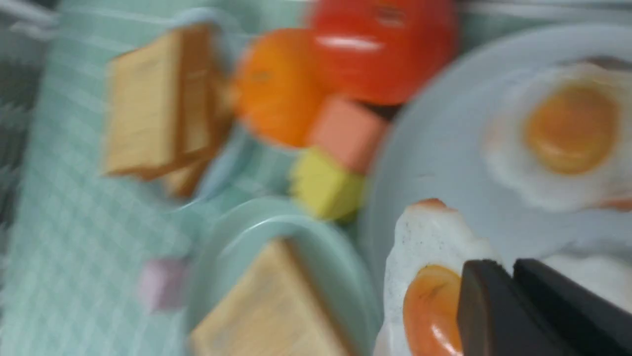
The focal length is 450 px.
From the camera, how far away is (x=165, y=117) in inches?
13.80

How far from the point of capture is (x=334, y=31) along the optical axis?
0.732ft

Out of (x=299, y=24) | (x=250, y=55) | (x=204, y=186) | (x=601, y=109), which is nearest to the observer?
(x=601, y=109)

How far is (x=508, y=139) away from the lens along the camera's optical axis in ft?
0.756

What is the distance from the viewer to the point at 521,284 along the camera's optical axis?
0.318ft

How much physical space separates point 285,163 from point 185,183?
0.107 metres

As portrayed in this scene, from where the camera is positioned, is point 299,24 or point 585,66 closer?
point 585,66

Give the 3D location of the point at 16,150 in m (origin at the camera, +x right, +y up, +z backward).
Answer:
(-0.515, 0.060, -0.749)

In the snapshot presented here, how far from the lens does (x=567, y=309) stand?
0.285ft

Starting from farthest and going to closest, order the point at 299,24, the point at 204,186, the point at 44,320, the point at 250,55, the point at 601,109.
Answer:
the point at 44,320
the point at 204,186
the point at 299,24
the point at 250,55
the point at 601,109

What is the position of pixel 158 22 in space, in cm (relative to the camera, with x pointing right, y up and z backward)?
(-19.1, 18.8, -51.6)

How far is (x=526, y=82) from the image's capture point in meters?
0.228

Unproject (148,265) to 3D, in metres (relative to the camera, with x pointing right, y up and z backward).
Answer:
(-0.153, -0.068, -0.389)

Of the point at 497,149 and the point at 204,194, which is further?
the point at 204,194

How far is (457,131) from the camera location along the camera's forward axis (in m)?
0.253

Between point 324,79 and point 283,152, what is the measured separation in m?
0.103

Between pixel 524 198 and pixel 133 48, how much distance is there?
499 millimetres

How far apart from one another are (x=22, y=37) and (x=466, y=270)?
2.886ft

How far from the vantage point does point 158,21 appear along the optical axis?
51.7 centimetres

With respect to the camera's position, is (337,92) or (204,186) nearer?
(337,92)

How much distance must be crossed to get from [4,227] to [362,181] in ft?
2.436

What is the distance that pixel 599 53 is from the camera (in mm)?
205

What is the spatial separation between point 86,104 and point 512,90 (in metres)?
0.582
